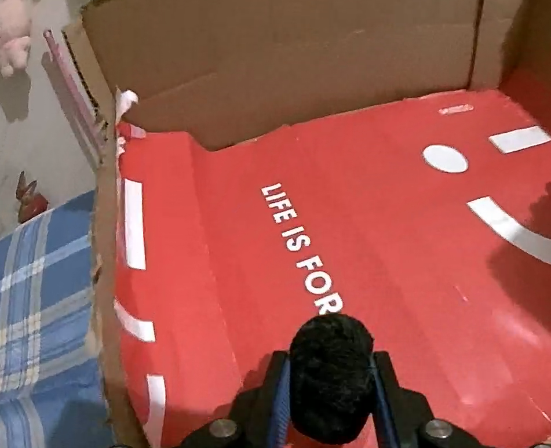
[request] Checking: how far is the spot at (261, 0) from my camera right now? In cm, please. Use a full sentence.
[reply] The spot at (261, 0) appears at a camera distance of 18.9 centimeters.
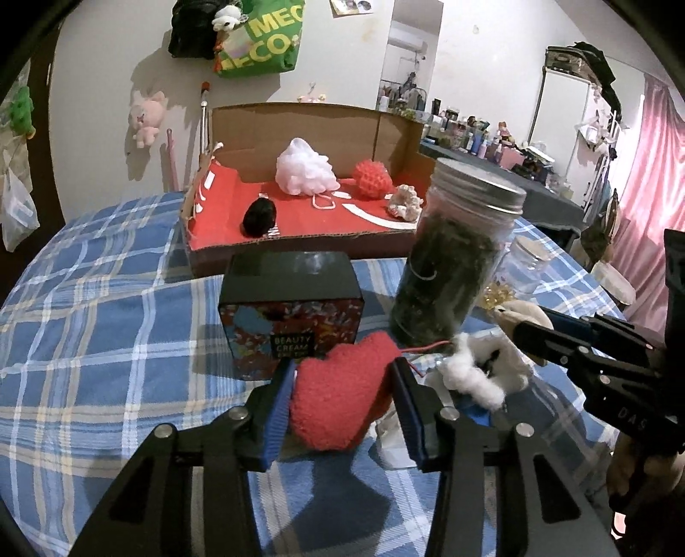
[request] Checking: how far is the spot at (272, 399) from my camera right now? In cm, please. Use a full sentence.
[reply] The spot at (272, 399) appears at a camera distance of 8.4 centimeters.
